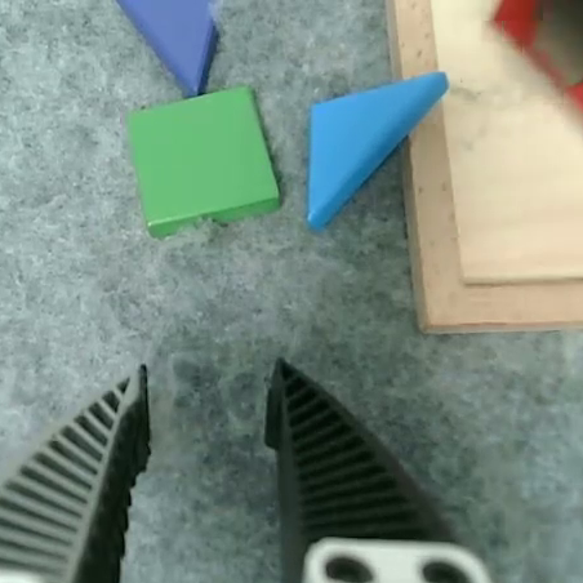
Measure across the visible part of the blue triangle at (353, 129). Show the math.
Actual span ≈ 2.3 cm
Endpoints: (323, 102), (385, 158)
Span in the image = √((385 - 323)² + (158 - 102)²) = 84 px
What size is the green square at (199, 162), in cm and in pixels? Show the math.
Actual span ≈ 3.5 cm
Endpoints: (139, 177), (266, 146)
Span in the image = √((266 - 139)² + (177 - 146)²) = 131 px
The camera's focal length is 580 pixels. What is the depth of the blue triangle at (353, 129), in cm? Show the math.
Depth = focal length · actual span / span in the image = 580 · 2.3 / 84 = 15.9 cm
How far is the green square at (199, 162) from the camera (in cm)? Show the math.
Depth = focal length · actual span / span in the image = 580 · 3.5 / 131 = 15.5 cm
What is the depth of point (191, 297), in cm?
15.7
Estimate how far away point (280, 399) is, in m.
0.119
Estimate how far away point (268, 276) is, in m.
0.156
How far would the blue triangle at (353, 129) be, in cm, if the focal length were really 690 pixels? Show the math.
Depth = focal length · actual span / span in the image = 690 · 2.3 / 84 = 18.9 cm
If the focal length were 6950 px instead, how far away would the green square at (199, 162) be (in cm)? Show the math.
Depth = focal length · actual span / span in the image = 6950 · 3.5 / 131 = 185.7 cm
